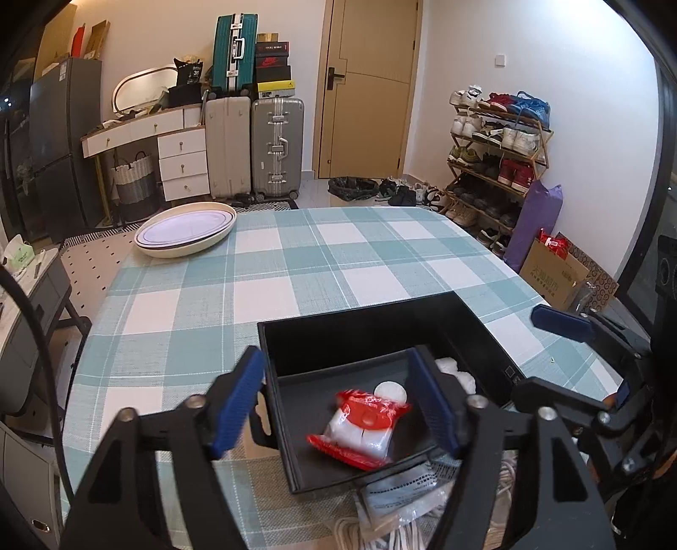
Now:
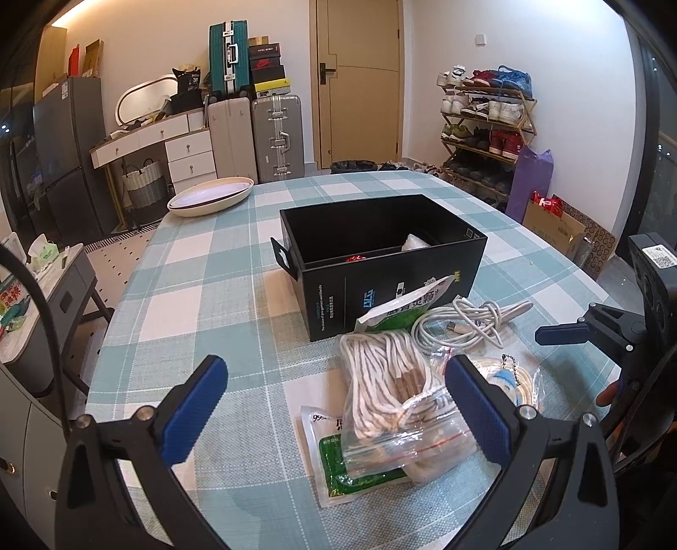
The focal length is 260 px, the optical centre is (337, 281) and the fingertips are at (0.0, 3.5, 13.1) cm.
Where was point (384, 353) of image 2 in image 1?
[386, 545]
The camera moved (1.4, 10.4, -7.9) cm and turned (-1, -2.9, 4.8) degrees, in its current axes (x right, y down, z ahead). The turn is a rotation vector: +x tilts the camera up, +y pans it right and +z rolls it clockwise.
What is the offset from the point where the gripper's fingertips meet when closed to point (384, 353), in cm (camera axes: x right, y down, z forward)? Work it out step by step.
Match in image 1: (386, 545)
Lens distortion: too large to triangulate
Estimated depth ≈ 16.2 cm
Right of the camera ≈ 3.1 cm
Down from the camera ≈ 4.7 cm
Offset = (right, down, depth) - fingertips = (3.1, 4.7, 16.2) - (0.0, 3.5, 13.1) = (3.1, 1.2, 3.1) cm
Would the fingertips close on that exact spot? no
